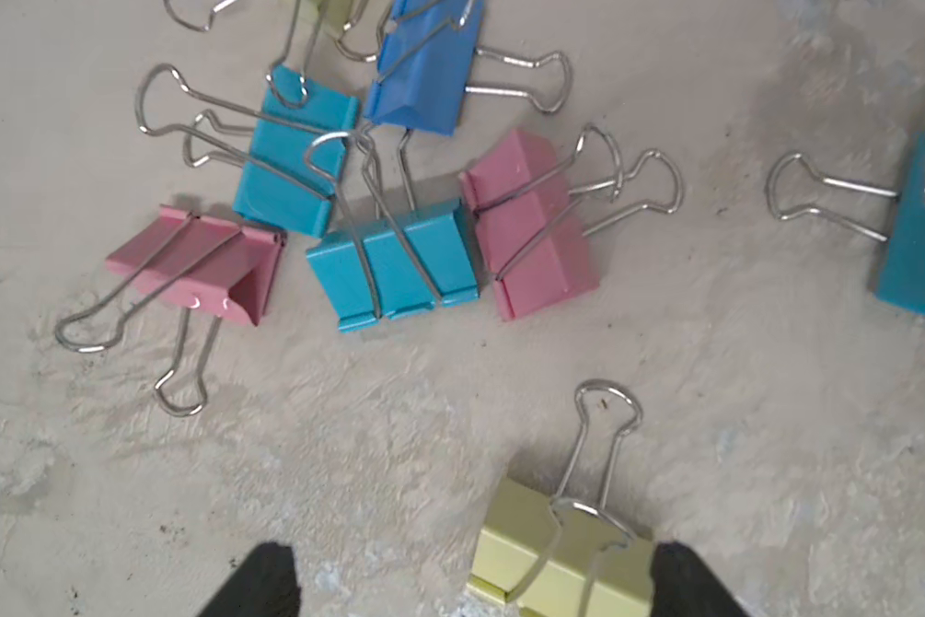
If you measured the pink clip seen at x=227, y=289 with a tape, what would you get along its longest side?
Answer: 2.1 in.
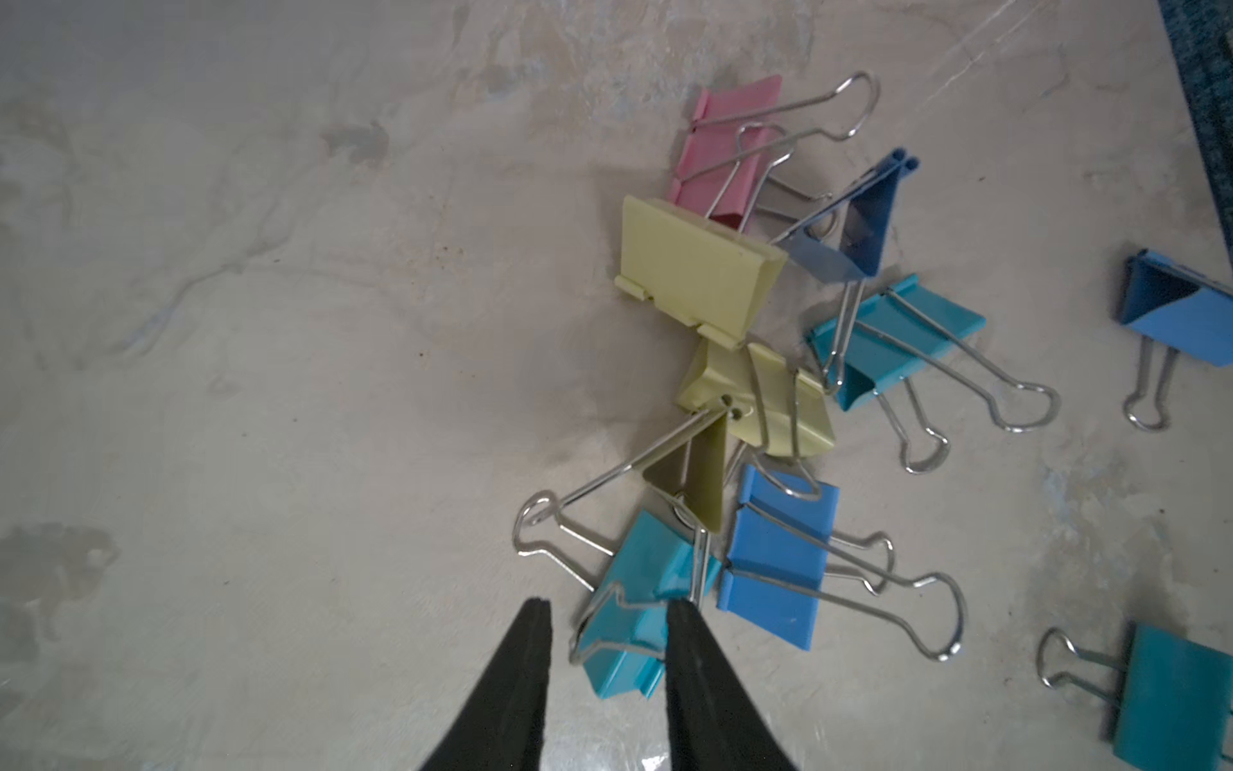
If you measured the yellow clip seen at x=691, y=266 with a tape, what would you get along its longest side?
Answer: 2.1 in.
